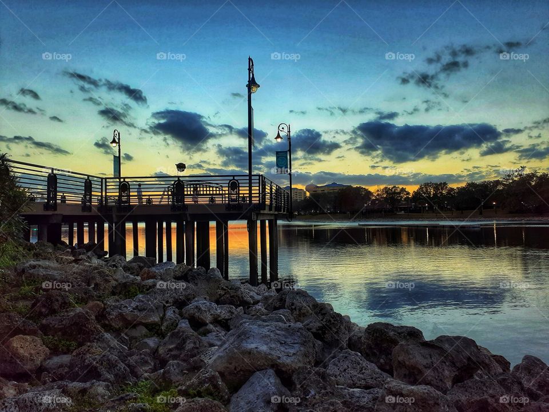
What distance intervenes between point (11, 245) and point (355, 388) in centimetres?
702

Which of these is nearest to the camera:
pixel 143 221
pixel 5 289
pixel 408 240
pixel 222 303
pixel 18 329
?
pixel 18 329

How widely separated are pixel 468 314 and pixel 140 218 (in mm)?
16252

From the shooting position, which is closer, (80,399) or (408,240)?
(80,399)

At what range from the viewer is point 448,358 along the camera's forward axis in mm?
6664

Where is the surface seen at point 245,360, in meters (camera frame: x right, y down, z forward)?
(-0.45, 2.39, 6.19)

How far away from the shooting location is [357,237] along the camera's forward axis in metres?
57.2

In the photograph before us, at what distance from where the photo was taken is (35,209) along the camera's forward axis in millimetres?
16688

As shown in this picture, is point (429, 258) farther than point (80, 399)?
Yes

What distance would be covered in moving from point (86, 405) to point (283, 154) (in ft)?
82.2

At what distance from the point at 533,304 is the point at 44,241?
20.4 metres

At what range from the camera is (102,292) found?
10125mm

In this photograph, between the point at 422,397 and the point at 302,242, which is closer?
the point at 422,397

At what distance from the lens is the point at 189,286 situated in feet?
38.2

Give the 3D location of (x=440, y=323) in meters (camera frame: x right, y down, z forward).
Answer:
(5.77, 4.07, 13.98)

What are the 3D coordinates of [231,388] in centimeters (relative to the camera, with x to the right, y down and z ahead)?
(-66, 280, 616)

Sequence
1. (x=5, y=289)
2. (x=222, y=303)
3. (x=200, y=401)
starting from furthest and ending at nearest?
1. (x=222, y=303)
2. (x=5, y=289)
3. (x=200, y=401)

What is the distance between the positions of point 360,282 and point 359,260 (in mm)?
9299

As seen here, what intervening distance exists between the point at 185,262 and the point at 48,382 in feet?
55.1

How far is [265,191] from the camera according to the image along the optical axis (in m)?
20.7

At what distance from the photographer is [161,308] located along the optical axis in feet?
30.8

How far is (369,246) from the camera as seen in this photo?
43.0 metres

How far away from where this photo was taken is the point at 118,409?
16.5 ft
